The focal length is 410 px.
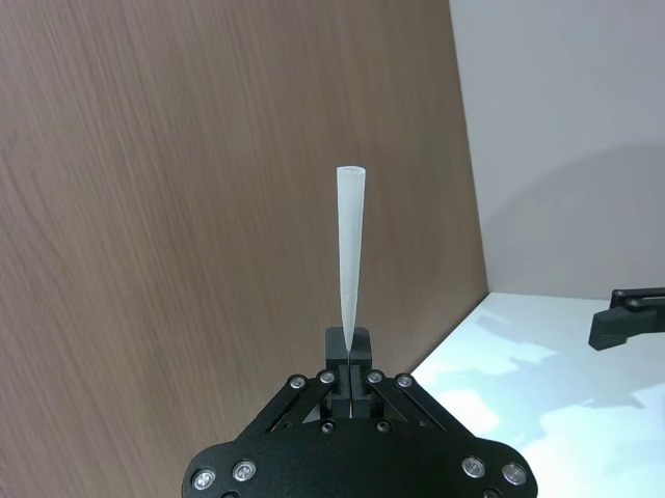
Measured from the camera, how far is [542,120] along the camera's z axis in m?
0.659

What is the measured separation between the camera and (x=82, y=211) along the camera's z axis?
290 mm

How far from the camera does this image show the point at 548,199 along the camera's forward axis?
27.42 inches

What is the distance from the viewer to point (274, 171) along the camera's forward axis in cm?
41.6

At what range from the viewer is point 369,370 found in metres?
0.160

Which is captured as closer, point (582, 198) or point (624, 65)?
point (624, 65)

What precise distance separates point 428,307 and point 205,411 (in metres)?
0.393

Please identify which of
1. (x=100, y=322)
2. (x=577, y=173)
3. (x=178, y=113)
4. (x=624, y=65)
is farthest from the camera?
(x=577, y=173)

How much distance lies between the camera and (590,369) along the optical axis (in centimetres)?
52.4

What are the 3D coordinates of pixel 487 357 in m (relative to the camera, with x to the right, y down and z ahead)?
(0.232, 0.158, 0.605)

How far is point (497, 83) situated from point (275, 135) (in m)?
0.459

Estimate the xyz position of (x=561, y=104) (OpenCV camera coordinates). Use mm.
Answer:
(360, -230, 633)

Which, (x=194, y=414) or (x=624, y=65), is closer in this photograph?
(x=194, y=414)

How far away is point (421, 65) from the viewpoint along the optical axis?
62.0 cm

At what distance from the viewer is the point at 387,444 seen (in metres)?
0.132

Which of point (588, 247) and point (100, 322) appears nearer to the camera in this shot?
point (100, 322)

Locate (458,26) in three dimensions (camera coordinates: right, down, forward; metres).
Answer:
(0.215, -0.382, 0.687)

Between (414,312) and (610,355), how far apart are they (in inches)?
10.42

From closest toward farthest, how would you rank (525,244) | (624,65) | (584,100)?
1. (624,65)
2. (584,100)
3. (525,244)

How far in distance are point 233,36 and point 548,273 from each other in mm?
650

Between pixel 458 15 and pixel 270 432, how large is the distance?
29.50 inches

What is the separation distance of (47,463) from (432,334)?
524 mm

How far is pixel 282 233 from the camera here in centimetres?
42.5
